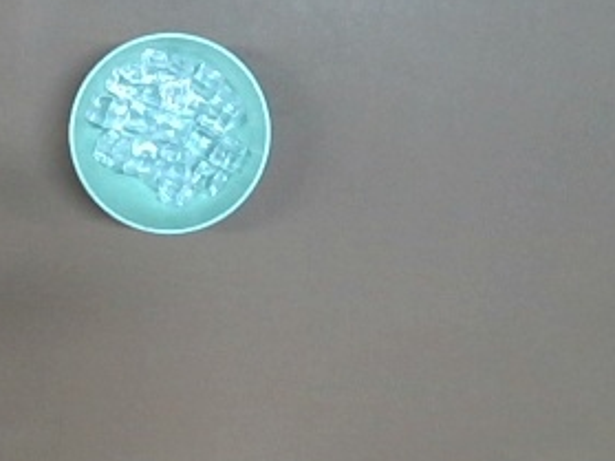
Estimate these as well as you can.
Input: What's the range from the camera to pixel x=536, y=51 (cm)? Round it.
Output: 65 cm
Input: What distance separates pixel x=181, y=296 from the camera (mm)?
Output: 638 mm
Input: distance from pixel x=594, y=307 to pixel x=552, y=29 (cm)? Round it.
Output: 22 cm
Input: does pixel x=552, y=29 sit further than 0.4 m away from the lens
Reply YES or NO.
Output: YES
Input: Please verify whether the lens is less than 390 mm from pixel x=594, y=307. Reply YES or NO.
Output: NO
